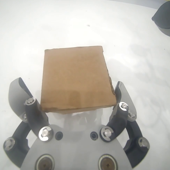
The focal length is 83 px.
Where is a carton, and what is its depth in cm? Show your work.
Location: (76, 77)
Edge pixels: (42, 82), (110, 77)
Apparent span = sqrt((110 - 42)^2 + (82 - 77)^2) = 68 px
Real span ≈ 8.0 cm
Distance from the camera = focal length * real span / apparent span = 83 * 8.0 / 68 = 9.8 cm
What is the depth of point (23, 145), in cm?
6.4
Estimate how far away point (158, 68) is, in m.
0.212
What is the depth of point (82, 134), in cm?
5.7
